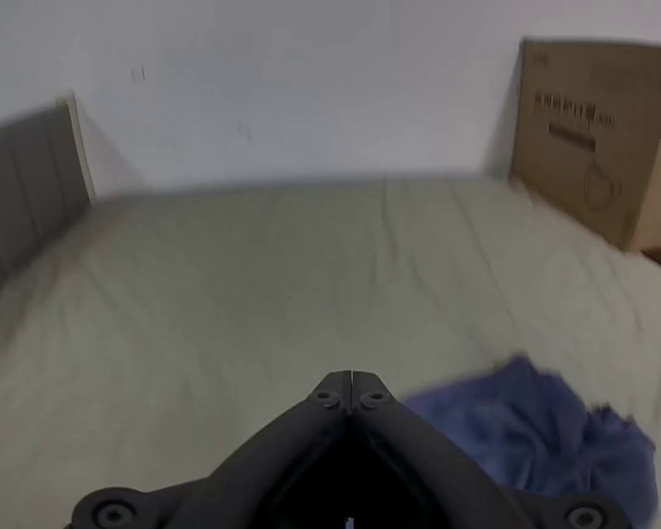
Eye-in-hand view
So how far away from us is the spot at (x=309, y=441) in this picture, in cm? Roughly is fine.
Looks like 8 cm.
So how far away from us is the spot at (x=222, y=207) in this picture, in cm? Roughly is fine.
Looks like 89 cm.
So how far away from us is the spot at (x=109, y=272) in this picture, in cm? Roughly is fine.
Looks like 62 cm.
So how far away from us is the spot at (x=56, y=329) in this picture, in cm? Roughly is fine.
Looks like 47 cm.
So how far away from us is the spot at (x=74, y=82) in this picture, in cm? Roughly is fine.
Looks like 82 cm.
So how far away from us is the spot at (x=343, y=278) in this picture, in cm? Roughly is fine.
Looks like 59 cm.
